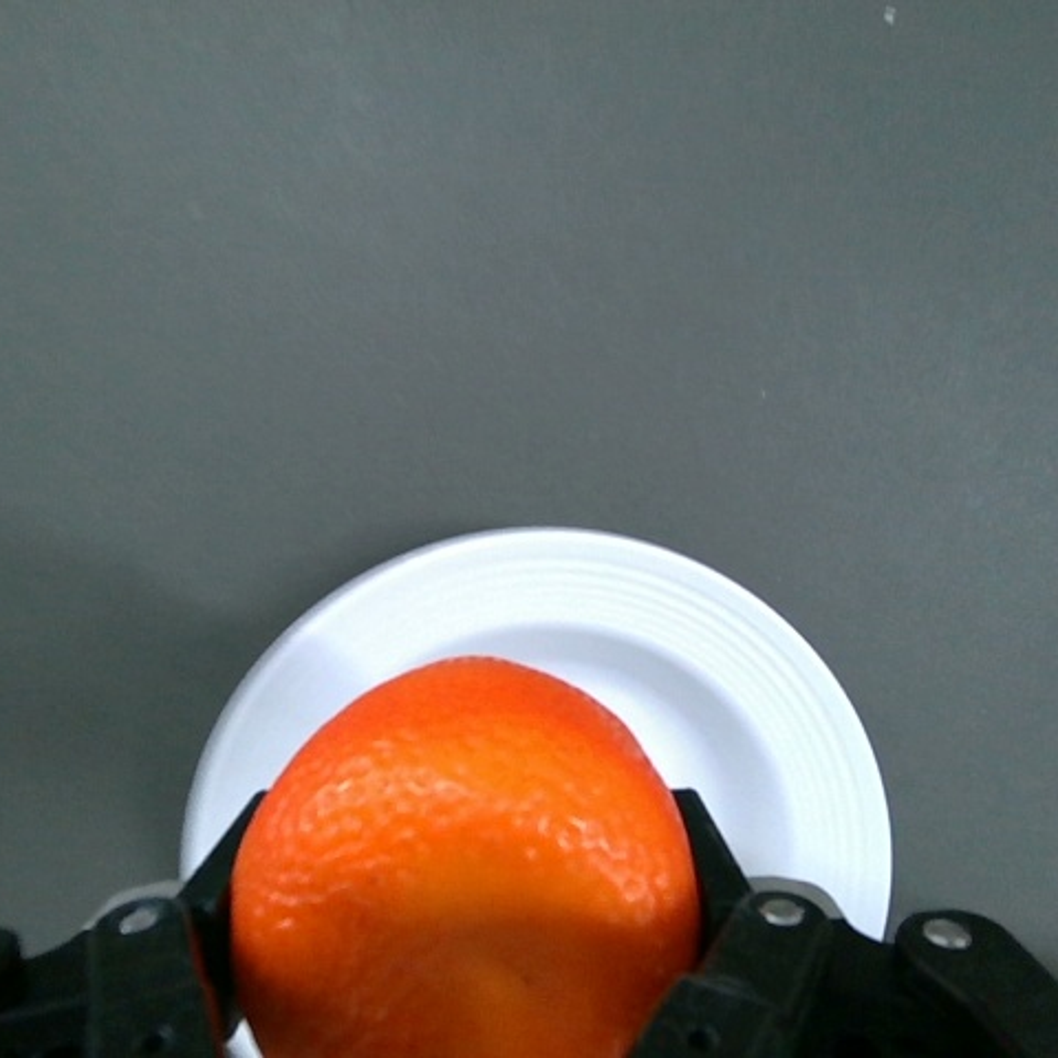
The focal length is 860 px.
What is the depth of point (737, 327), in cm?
29.1
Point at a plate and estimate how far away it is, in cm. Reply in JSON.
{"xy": [741, 717], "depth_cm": 27.1}
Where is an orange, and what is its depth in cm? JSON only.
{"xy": [463, 882], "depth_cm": 11.8}
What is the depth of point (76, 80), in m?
0.277
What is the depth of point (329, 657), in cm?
26.0
